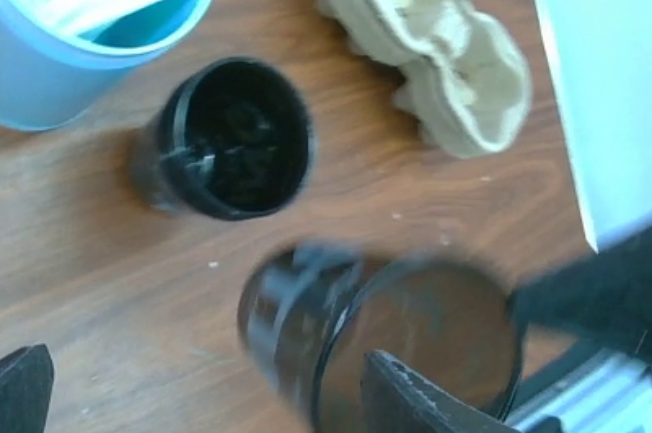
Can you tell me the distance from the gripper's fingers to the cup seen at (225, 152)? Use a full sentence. The cup seen at (225, 152) sits 11.3in from the gripper's fingertips.
